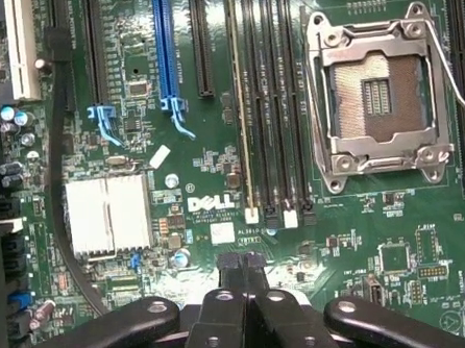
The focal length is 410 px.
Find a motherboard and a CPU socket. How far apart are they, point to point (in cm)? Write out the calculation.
Motherboard: pixel (299, 75), depth ≈ 23.4 cm
CPU socket: pixel (375, 80), depth ≈ 23.1 cm
Offset across the image ≈ 4.3 cm
Depth offset = 23.4 − 23.1 = 0.3 cm
Total distance = √(offset across the image² + depth offset²) = √(4.3² + 0.3²) = 4.3 cm
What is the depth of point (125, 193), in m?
0.229
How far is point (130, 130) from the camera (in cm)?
23.9
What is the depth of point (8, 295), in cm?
23.3
